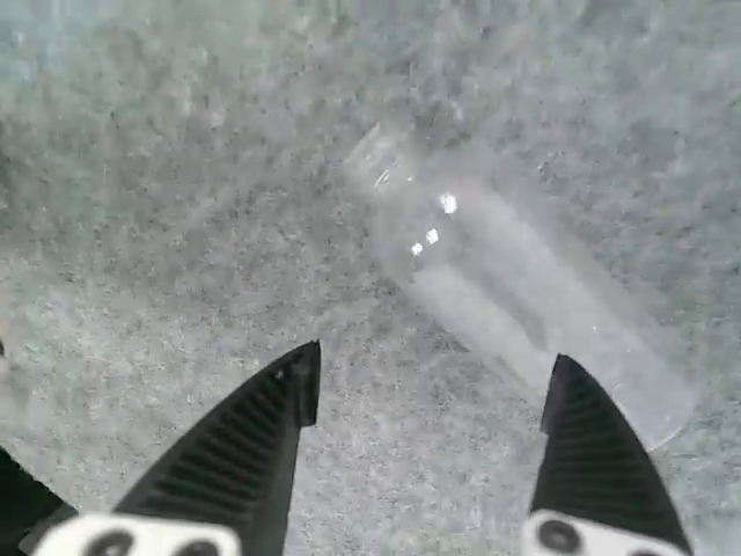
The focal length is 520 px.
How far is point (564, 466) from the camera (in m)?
0.09
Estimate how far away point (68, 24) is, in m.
0.15
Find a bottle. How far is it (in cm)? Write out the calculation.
Position in the image: (482, 261)
Endpoints: (466, 347), (566, 232)
Apparent span = sqrt((566 - 466)^2 + (347 - 232)^2) = 152 px
Physical span: about 5.1 cm
Depth = focal length * physical span / apparent span = 520 * 5.1 / 152 = 17.4 cm
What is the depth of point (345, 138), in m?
0.15
